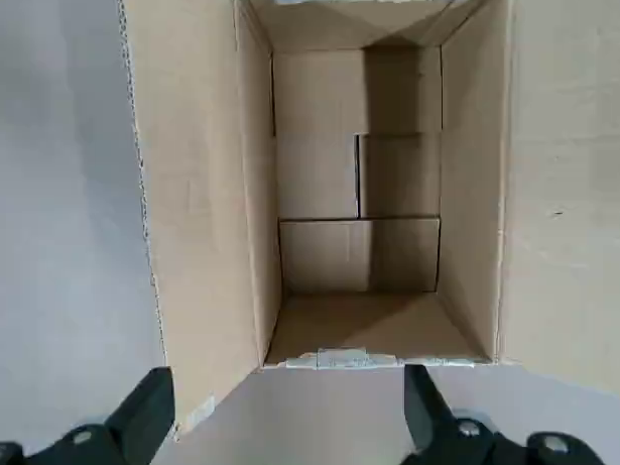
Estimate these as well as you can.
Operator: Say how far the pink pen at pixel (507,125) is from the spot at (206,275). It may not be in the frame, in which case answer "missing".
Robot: missing
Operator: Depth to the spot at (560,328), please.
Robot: Depth: 0.318 m.
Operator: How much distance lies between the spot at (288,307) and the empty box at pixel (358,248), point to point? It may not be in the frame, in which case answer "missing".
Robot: About 0.127 m apart.
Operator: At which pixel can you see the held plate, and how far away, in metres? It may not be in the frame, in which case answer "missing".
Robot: missing
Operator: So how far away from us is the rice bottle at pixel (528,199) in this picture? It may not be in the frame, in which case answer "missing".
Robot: missing
